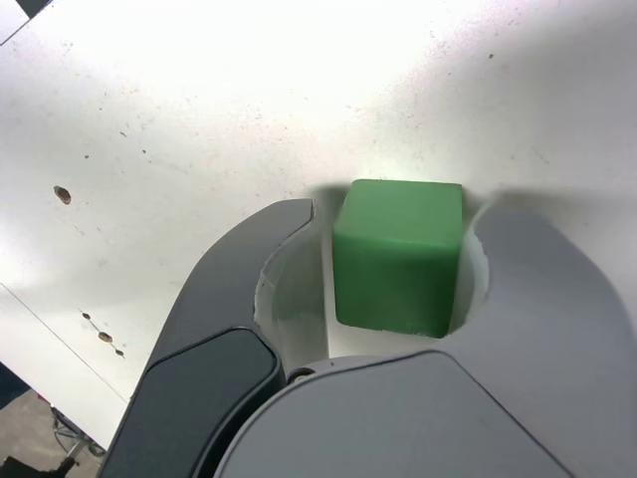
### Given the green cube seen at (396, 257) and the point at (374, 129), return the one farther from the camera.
The point at (374, 129) is farther.

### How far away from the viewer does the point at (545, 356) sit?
2.4 in, roughly.

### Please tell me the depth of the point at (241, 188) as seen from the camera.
It's 6.6 in away.

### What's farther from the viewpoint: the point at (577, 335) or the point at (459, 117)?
It would be the point at (459, 117).

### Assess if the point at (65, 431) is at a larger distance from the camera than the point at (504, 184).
Yes

